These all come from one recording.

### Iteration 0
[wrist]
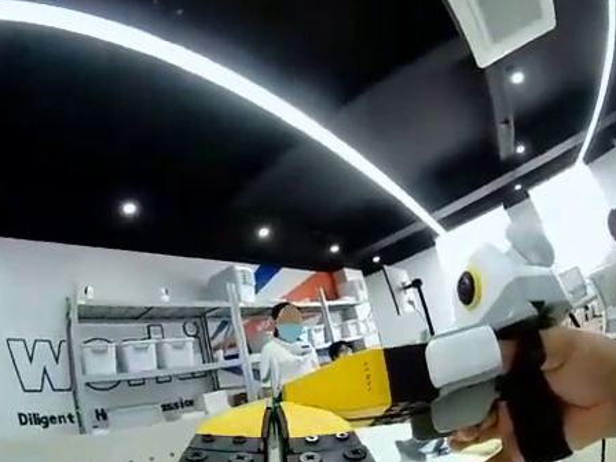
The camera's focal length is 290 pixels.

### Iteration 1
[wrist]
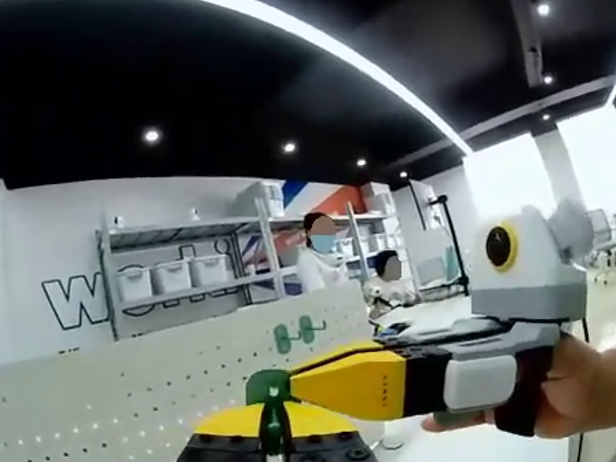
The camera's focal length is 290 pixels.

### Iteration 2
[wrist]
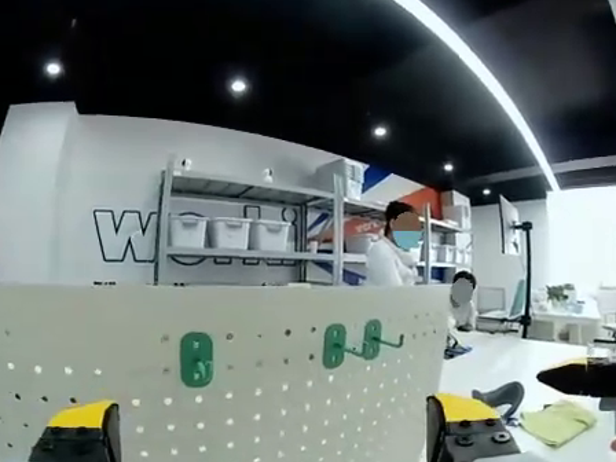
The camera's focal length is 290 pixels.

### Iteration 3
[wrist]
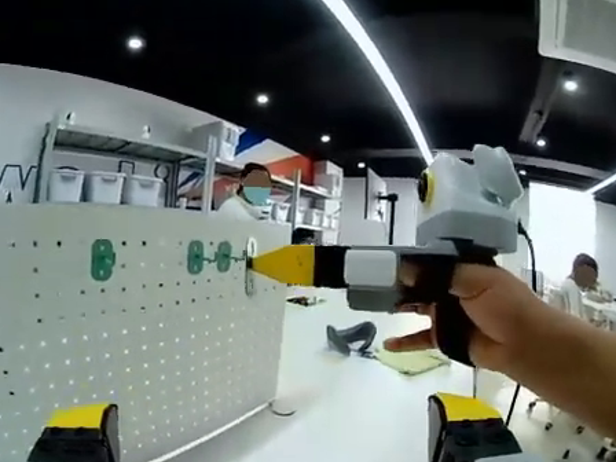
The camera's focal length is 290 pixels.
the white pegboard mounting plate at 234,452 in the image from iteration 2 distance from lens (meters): 0.19
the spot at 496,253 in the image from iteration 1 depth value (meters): 0.14
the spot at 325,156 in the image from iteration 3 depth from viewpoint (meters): 5.53
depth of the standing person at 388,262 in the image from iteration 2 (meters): 1.59
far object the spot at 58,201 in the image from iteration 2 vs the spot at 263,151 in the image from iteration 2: spot at 263,151 in the image from iteration 2
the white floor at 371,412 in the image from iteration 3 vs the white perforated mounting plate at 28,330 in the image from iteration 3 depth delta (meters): 0.35
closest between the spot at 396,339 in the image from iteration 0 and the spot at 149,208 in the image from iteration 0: spot at 149,208 in the image from iteration 0
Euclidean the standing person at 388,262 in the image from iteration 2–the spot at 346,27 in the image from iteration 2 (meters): 1.84
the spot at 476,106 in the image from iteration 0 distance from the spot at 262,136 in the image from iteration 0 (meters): 2.43
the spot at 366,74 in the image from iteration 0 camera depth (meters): 2.16
